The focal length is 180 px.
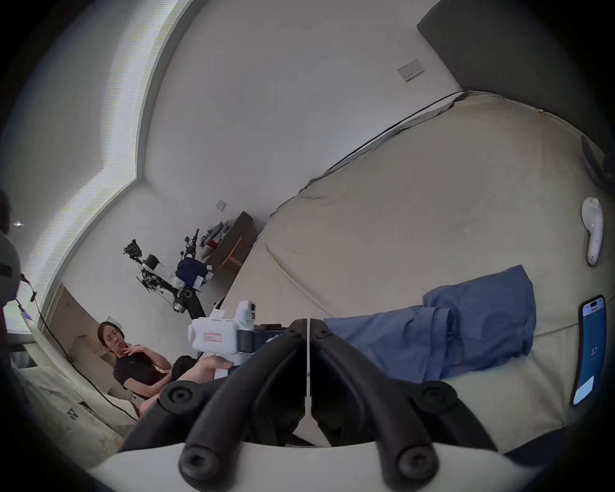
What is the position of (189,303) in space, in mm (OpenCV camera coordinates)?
(-1155, 554, 1486)

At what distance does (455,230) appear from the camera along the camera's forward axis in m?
0.300

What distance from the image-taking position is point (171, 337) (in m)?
1.643

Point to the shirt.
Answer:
(450, 333)

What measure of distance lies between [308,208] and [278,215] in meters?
0.573

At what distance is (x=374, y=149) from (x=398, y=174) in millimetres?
471

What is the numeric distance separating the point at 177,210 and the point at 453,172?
302.3 cm

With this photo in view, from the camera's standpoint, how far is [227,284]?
197.4 centimetres

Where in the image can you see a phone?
(591, 349)

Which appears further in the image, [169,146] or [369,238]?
[169,146]

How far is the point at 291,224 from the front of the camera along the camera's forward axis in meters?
1.132

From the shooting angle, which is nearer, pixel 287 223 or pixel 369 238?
pixel 369 238

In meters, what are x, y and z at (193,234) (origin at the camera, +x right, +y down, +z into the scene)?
(-1.805, -0.193, 2.540)

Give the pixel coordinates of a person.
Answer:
(132,359)

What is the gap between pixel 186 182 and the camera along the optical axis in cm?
180.8

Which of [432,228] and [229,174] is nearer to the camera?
[432,228]

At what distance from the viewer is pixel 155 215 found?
2022 mm

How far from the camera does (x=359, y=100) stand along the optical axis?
0.919 m

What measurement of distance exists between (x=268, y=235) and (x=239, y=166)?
764mm

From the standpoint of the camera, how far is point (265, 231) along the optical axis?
157.3 centimetres
